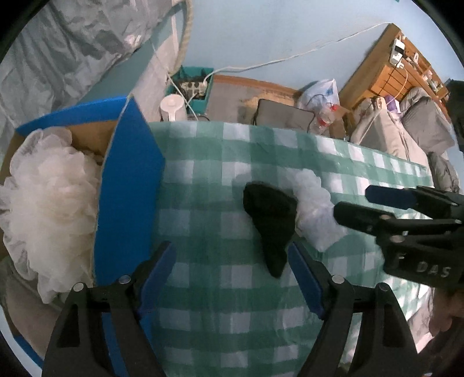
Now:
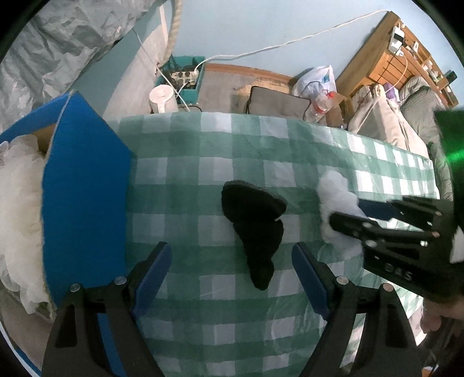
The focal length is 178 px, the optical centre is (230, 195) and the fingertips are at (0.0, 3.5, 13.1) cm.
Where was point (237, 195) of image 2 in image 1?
[257, 194]
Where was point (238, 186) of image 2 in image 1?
[258, 186]
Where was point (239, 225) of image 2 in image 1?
[258, 220]
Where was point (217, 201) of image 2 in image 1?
[238, 200]
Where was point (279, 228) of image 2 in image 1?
[292, 223]
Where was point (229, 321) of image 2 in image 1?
[245, 310]
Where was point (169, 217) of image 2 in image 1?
[194, 212]
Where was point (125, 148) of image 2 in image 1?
[158, 150]
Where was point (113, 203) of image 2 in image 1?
[146, 197]
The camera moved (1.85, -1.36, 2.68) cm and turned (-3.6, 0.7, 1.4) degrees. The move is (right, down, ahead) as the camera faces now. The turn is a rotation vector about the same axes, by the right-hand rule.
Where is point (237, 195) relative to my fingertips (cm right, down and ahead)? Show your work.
Match in image 1: (257, 194)
Lens distortion: small
With the camera's turn undone = (257, 194) rotated by (3.6, -0.7, -1.4) degrees = (255, 182)
Parallax in x = 255 − 237 = 18 px
Pixels from centre = 255 − 230 = 25 px
Depth = (focal length × move right − pixels from centre × move ahead) / parallax = (178 × 1.85 − 25 × 2.68) / 18 = (329.3 − 67) / 18 = 262.3 / 18 = 14.6 cm
Right of the camera = (x − centre x) × depth / focal length = (237 − 230) × 14.6 / 178 = 0.6 cm
Down from the camera = (y − centre y) × depth / focal length = (195 − 195) × 14.6 / 178 = 0.0 cm
From the fingertips = (right, down, depth) − fingertips = (0.6, 0.0, 14.6) − (0.0, 3.5, 13.1) = (0.6, -3.5, 1.5) cm
Is that point where the fingertips would close? no
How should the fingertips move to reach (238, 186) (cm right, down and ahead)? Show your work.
Match in image 1: (258, 186)
Lens distortion: small
With the camera's turn undone = (258, 186) rotated by (3.6, -0.7, -1.4) degrees = (256, 174)
Parallax in x = 256 − 238 = 18 px
Pixels from centre = 256 − 230 = 26 px
Depth = (focal length × move right − pixels from centre × move ahead) / parallax = (178 × 1.85 − 26 × 2.68) / 18 = (329.3 − 69.68) / 18 = 259.62 / 18 = 14.4 cm
Right of the camera = (x − centre x) × depth / focal length = (238 − 230) × 14.4 / 178 = 0.6 cm
Down from the camera = (y − centre y) × depth / focal length = (186 − 195) × 14.4 / 178 = -0.7 cm
From the fingertips = (right, down, depth) − fingertips = (0.6, -0.7, 14.4) − (0.0, 3.5, 13.1) = (0.6, -4.2, 1.3) cm
Is that point where the fingertips would close? no
